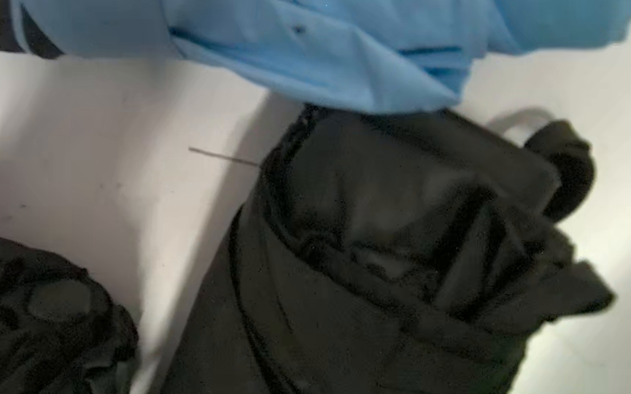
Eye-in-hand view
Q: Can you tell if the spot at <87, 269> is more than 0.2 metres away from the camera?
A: No
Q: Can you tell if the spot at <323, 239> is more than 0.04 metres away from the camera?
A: Yes
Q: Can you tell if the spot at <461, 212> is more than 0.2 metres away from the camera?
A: No
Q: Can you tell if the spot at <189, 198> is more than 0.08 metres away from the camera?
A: Yes
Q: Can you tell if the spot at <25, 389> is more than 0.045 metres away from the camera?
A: Yes
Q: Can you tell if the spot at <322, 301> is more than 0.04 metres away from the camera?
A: Yes
